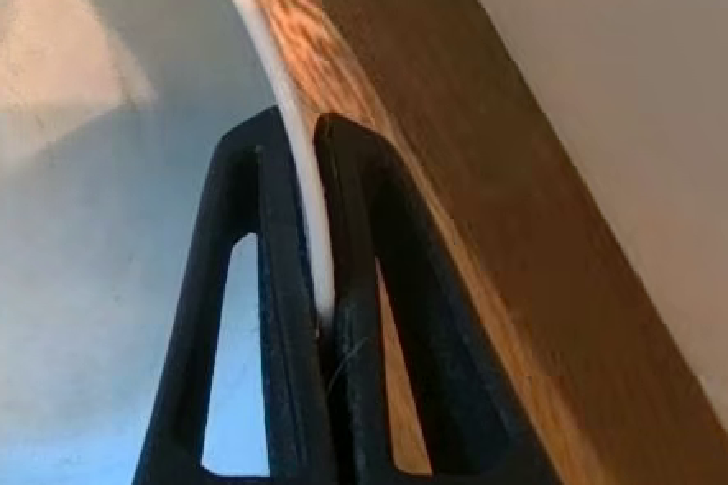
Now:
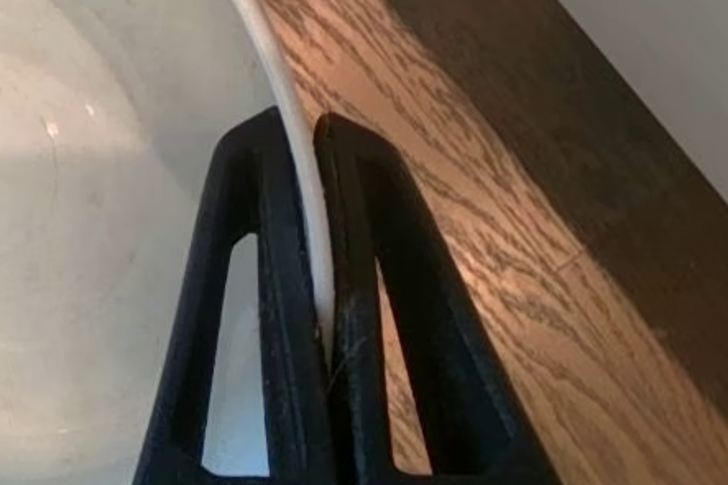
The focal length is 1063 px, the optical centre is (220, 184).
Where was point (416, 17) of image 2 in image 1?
out of view
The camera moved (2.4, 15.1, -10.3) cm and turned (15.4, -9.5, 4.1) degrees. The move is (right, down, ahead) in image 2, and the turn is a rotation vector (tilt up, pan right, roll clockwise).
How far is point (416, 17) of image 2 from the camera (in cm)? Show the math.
Same point in image 1: out of view, so can't triangulate
Estimated depth ≈ 69.0 cm
